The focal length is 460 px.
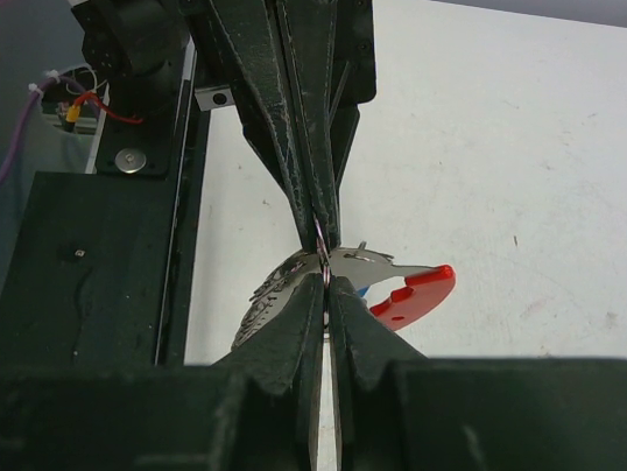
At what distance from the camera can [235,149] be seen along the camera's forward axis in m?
0.504

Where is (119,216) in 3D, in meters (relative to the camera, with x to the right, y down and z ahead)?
(-0.186, -0.019, 0.449)

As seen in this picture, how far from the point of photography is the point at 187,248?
0.449m

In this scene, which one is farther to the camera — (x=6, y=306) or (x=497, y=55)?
(x=497, y=55)

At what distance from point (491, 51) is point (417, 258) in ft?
1.161

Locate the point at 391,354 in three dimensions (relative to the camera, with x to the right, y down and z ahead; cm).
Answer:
(1.4, 2.1, 8.2)

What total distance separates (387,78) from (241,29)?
47.6 cm

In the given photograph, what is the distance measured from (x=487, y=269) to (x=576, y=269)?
0.356 feet

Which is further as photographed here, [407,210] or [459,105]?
[459,105]

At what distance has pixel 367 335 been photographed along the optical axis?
93 mm

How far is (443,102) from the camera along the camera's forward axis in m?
0.579

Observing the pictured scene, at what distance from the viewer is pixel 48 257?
42.3 cm

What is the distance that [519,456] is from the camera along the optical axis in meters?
0.029

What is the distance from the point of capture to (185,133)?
0.503m

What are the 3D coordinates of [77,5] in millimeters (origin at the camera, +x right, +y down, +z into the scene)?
(-193, -189, 379)

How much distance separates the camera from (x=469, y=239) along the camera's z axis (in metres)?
0.496

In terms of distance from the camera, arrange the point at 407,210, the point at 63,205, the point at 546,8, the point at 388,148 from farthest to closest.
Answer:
the point at 546,8 → the point at 388,148 → the point at 407,210 → the point at 63,205

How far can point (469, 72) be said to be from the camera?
1.993 feet

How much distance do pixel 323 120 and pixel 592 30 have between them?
2.472 ft

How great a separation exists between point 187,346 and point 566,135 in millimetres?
530

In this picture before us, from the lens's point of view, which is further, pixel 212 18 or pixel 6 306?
pixel 6 306

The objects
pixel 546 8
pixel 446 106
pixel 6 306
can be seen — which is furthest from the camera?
pixel 546 8

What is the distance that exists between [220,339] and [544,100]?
0.521m
